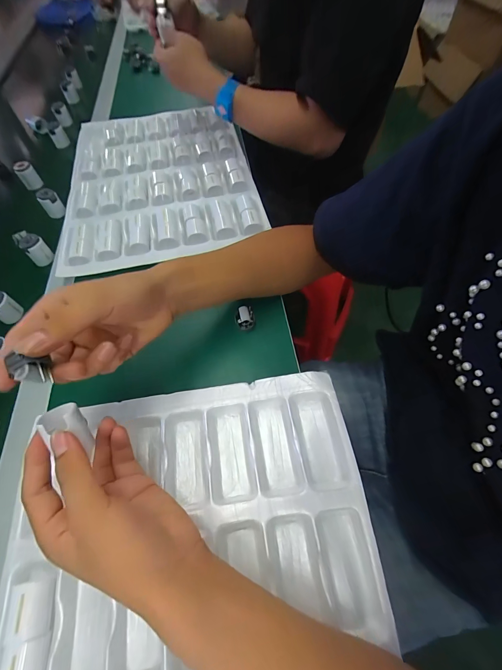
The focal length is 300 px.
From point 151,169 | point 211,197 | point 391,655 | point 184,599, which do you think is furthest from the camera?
point 151,169

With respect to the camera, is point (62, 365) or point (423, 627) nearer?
point (62, 365)

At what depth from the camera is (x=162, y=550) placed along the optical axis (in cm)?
19.9

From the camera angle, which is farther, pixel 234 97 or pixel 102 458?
pixel 234 97

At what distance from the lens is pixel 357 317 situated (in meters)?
1.185

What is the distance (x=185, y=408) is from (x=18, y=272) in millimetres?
1168

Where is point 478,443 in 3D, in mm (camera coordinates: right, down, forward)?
(211, 100, 280)

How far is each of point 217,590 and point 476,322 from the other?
292mm

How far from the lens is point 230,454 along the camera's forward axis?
0.311 meters

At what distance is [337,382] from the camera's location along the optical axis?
46.7 centimetres

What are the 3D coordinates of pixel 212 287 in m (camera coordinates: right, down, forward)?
(-0.041, -0.050, 0.322)

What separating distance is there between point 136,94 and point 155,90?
62mm

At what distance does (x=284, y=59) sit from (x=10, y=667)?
856 mm

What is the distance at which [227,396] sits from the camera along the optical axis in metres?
0.326

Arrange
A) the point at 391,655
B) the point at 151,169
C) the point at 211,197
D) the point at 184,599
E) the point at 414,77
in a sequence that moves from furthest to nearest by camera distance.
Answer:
the point at 414,77, the point at 151,169, the point at 211,197, the point at 391,655, the point at 184,599

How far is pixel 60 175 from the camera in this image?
1.477m

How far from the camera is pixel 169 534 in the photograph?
210 mm

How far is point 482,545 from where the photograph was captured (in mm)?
313

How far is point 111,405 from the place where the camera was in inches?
12.84

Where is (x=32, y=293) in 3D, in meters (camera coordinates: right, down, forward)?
(-0.848, -0.162, 1.176)

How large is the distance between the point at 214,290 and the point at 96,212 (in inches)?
12.06

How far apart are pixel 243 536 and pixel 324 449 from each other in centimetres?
11.0

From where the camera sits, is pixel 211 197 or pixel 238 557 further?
pixel 211 197
